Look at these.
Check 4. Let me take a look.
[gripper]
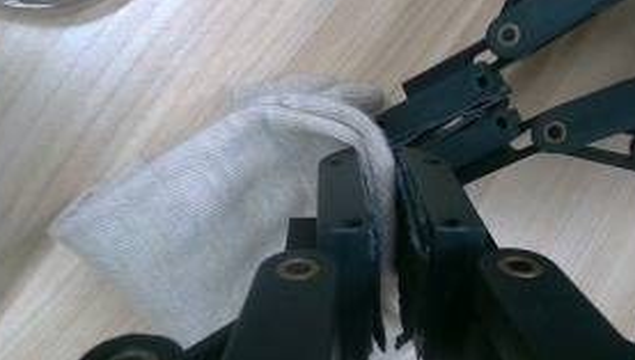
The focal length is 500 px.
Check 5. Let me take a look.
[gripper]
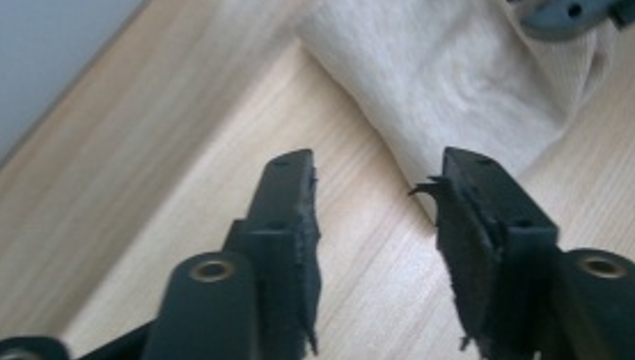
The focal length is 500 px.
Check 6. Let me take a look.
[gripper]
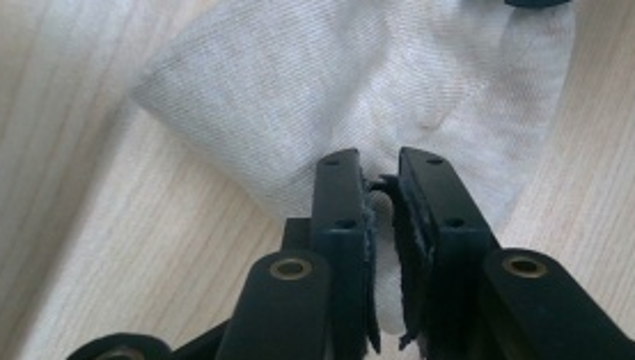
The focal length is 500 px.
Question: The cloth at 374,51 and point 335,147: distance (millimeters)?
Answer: 23

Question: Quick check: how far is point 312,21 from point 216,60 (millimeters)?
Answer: 18

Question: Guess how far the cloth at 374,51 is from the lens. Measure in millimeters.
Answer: 108

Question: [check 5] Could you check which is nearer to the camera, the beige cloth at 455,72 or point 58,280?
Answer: point 58,280

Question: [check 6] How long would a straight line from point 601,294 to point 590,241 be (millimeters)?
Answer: 16

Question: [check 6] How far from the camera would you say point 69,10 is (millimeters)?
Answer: 129

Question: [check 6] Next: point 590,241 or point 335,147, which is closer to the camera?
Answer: point 335,147

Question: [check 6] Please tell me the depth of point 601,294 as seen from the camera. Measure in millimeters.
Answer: 141

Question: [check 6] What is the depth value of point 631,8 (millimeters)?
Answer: 151

